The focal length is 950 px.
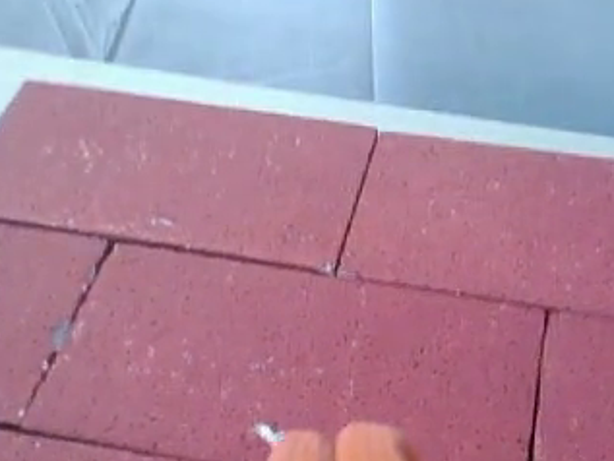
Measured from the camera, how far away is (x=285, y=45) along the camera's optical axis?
713 mm

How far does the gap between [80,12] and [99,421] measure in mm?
402

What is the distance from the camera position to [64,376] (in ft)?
1.561

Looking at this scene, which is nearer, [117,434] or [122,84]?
[117,434]

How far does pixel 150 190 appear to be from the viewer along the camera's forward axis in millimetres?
559

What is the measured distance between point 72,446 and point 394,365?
15.6cm

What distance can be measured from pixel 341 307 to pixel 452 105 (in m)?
0.263

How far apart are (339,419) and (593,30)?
0.332 meters

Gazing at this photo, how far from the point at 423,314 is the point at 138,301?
0.150 meters

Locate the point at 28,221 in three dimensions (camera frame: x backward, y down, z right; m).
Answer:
(-0.549, -0.005, -0.158)

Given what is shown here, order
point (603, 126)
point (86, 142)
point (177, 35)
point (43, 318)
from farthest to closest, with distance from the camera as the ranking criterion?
point (177, 35) → point (603, 126) → point (86, 142) → point (43, 318)

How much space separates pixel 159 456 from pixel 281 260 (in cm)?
12.6

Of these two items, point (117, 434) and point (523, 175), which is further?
point (523, 175)

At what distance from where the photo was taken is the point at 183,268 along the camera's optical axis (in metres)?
0.519

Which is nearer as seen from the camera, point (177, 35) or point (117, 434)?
point (117, 434)

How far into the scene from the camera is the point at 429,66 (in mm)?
685

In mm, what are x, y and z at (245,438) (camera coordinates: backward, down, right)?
(-445, 97, -29)

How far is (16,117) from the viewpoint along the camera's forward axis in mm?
611

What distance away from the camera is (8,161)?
58.3cm

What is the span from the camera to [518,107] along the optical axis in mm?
685

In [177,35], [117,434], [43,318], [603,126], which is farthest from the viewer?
[177,35]

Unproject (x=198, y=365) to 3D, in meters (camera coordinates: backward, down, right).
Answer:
(-0.476, 0.067, -0.054)

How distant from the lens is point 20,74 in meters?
0.719
